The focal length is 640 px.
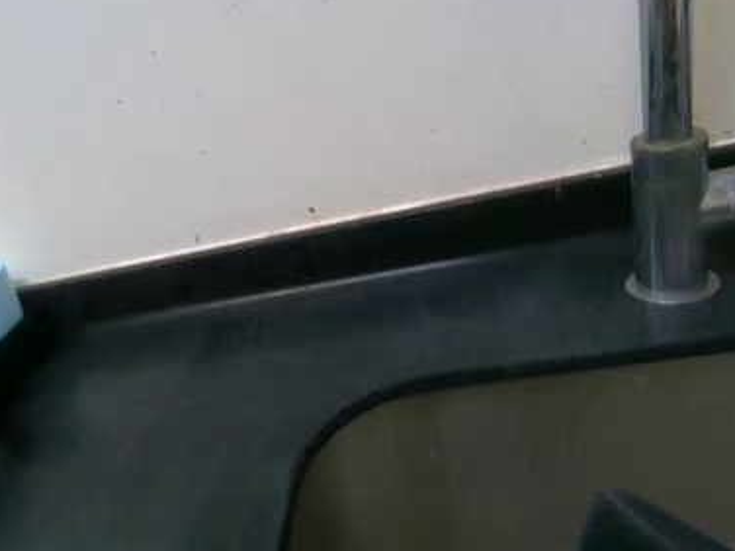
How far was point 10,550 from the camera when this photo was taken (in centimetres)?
32.9

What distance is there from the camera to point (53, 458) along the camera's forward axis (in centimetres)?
39.4

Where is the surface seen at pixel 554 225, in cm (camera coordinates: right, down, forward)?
(13.3, -3.6, 49.0)

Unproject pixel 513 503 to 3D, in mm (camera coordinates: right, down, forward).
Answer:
(81, 130, 379)

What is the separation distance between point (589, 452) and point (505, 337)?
0.269ft

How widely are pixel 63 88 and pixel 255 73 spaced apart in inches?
6.01

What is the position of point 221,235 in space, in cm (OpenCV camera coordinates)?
(-12.1, -3.3, 51.9)

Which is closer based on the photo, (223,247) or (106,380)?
(106,380)

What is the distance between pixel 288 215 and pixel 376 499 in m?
0.236

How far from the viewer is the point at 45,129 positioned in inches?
18.98

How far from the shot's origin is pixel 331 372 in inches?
16.29

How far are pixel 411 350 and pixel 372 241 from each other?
0.375 feet

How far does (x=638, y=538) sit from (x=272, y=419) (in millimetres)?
313

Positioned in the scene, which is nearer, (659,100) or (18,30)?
(659,100)

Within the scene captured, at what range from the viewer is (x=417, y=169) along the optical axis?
49.0cm

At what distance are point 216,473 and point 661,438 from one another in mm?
239

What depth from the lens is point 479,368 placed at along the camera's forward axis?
15.35 inches

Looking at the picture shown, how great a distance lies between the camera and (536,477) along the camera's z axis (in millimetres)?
374

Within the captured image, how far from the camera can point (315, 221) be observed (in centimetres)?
51.1

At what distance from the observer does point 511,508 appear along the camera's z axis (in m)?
0.380

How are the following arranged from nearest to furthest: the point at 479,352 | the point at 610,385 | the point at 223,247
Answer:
the point at 610,385 → the point at 479,352 → the point at 223,247

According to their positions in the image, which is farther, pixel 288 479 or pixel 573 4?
pixel 573 4

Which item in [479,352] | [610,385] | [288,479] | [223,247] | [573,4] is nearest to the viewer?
[288,479]
